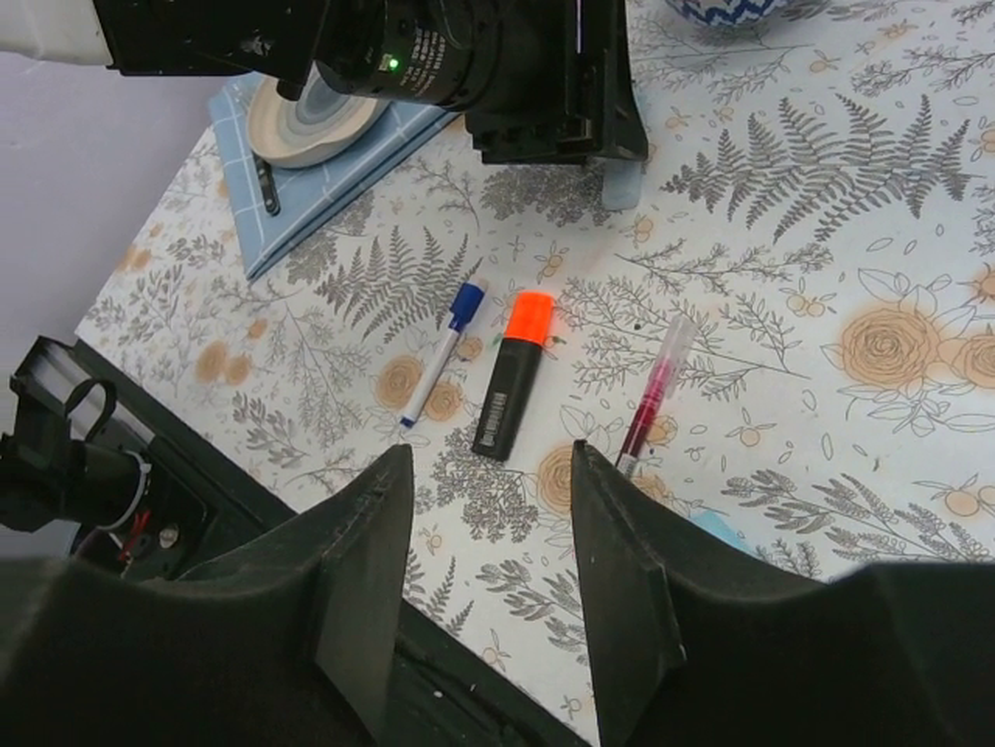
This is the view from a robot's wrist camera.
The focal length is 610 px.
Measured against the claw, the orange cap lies right.
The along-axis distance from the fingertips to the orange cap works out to 18.8 centimetres.
